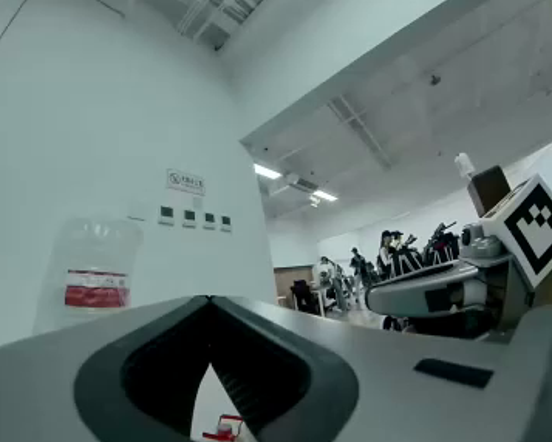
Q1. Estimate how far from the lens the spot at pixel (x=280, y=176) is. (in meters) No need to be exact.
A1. 4.90 meters

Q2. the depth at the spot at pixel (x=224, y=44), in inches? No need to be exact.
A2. 79 inches

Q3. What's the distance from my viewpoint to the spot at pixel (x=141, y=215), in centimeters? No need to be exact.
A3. 96 centimeters

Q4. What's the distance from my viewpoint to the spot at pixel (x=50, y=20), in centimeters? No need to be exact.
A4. 61 centimeters

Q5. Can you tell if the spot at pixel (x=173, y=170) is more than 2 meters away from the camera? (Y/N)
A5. N

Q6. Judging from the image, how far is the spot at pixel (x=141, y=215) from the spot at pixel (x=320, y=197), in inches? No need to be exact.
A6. 224 inches

